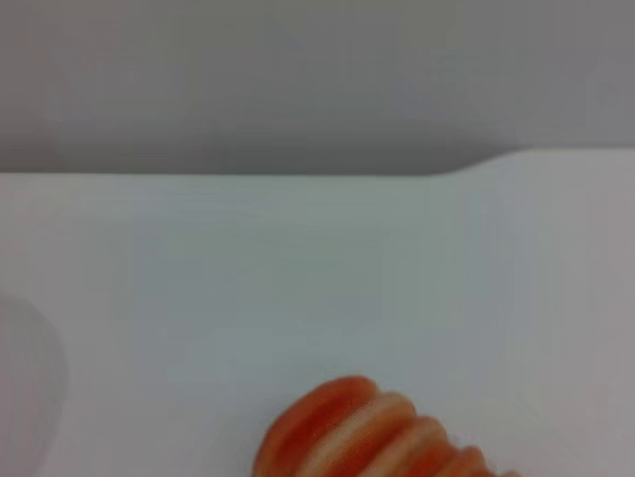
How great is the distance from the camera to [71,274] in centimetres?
37.2

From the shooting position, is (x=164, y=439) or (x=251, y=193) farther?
(x=251, y=193)

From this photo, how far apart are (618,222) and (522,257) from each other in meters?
0.059

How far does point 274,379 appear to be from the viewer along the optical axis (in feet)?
1.059

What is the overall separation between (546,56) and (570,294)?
124 mm

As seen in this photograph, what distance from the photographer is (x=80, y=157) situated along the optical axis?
1.472 ft

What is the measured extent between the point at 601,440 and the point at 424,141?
0.192 m

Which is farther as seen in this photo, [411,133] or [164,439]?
[411,133]

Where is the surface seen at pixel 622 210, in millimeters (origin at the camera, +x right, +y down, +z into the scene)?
(170, -16, 373)

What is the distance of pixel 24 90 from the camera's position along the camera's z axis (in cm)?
41.0

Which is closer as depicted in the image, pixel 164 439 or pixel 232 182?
pixel 164 439

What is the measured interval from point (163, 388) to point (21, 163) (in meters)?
0.225

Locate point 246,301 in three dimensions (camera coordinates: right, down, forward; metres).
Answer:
(-0.039, 0.034, 0.355)

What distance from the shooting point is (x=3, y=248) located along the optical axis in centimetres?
38.6

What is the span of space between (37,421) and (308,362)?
13.1cm

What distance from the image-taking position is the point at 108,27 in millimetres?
370

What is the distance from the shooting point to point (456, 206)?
38.4 centimetres

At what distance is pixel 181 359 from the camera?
33.3cm

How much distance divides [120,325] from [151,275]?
0.035 metres

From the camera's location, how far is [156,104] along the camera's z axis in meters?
0.406

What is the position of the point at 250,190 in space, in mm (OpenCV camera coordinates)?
(-42, -30, 410)
